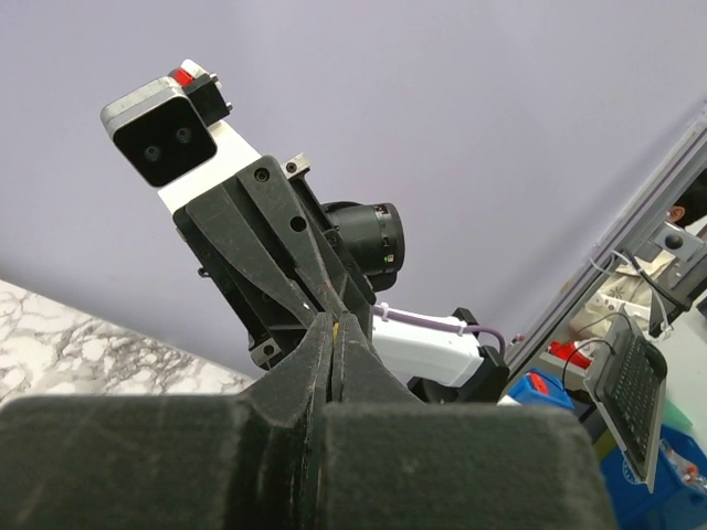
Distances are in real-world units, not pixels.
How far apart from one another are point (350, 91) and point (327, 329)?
1.892 ft

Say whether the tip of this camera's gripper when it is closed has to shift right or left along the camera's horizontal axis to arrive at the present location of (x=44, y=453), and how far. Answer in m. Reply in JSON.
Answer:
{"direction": "left", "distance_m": 0.017}

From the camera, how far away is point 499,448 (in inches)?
1.25

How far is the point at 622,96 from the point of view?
1.973ft

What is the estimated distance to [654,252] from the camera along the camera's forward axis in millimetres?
681

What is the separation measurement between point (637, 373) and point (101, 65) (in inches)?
41.63

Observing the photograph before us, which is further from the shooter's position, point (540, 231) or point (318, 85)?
point (540, 231)

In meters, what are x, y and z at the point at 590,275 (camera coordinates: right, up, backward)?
(0.391, -0.009, -0.718)

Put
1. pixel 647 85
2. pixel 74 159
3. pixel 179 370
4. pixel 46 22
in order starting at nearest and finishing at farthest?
pixel 647 85, pixel 46 22, pixel 74 159, pixel 179 370

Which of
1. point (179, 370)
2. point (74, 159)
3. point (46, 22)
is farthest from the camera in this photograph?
point (179, 370)

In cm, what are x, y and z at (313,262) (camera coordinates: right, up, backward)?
(-2.0, 0.4, -19.8)

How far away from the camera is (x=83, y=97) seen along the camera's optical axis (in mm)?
683

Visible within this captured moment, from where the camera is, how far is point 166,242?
0.805 metres

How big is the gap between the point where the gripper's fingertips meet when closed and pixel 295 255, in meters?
0.062

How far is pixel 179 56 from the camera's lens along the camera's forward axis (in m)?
0.631

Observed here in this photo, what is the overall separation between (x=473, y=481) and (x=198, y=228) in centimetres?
21.3

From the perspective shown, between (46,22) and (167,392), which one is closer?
(46,22)

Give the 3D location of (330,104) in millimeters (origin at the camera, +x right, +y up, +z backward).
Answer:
(-38, 247, -643)

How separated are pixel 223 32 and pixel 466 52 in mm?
343

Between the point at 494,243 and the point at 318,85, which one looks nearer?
the point at 318,85

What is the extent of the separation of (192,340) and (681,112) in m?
0.937

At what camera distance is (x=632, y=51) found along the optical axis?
0.571 meters

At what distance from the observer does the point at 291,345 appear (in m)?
0.228

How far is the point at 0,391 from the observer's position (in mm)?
667

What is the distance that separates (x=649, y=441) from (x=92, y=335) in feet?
3.312

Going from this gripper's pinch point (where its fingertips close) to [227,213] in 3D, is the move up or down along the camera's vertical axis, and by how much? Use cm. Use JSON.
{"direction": "up", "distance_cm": 4.7}

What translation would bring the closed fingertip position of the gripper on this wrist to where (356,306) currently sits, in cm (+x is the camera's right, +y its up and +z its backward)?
(0.6, -0.1, -8.6)
